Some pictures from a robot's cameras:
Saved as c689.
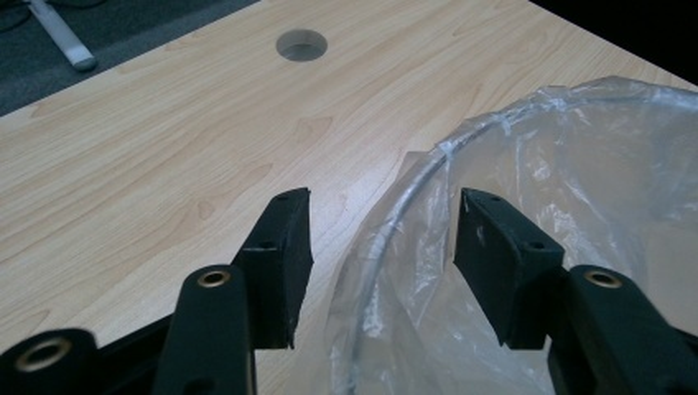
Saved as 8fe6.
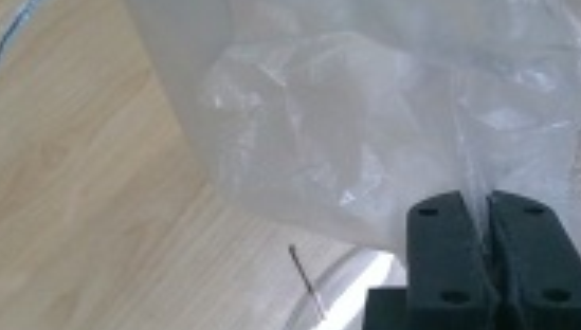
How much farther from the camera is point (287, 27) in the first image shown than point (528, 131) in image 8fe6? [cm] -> 21.8
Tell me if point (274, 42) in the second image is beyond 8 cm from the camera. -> yes
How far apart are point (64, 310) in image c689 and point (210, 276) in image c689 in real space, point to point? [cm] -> 20.9
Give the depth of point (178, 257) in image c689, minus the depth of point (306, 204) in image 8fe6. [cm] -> 6.9
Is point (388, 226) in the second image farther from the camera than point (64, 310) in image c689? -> no
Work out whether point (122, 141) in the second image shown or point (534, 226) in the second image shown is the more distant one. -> point (122, 141) in the second image shown
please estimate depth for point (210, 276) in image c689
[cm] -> 6.8
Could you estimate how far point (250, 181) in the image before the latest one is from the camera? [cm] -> 26.5
